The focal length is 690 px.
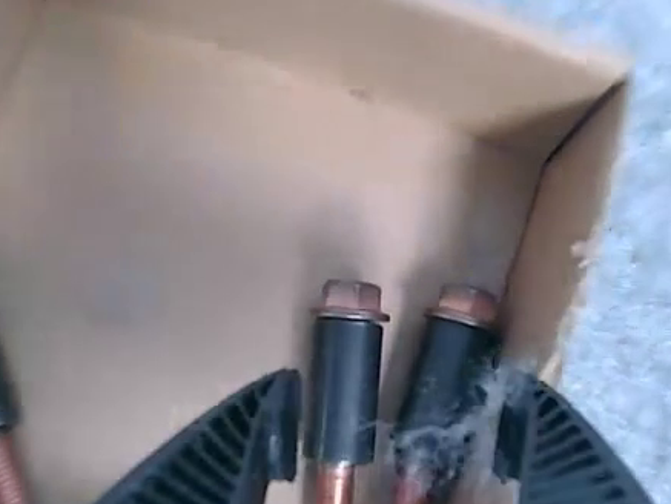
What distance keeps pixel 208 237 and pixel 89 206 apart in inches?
1.30

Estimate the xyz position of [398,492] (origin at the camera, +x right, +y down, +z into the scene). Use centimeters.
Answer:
(1.6, 6.1, 17.5)

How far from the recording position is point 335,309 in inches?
6.83

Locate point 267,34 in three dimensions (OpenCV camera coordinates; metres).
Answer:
(-0.017, -0.056, 0.181)

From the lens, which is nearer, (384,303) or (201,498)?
(201,498)

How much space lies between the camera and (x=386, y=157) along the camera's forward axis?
19.5 centimetres

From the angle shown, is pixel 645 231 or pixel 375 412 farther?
pixel 645 231

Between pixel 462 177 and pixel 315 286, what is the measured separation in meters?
0.052

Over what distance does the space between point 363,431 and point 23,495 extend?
8.6 cm

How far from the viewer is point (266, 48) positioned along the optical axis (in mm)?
190

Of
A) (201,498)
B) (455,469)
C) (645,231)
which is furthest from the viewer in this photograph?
(645,231)

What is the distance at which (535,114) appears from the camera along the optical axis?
171 mm

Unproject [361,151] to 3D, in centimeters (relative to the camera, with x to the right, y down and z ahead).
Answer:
(0.7, -2.8, 19.5)

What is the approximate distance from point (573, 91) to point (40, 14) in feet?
0.480

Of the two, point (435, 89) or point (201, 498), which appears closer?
point (201, 498)

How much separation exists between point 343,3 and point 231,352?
0.092 meters

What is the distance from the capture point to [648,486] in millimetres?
181

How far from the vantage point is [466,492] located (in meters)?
0.163

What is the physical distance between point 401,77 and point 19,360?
124 millimetres

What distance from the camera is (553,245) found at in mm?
160

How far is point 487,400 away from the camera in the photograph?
0.553 ft

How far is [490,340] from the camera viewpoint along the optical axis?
0.171 meters

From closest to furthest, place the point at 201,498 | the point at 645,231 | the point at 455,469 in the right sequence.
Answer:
1. the point at 201,498
2. the point at 455,469
3. the point at 645,231
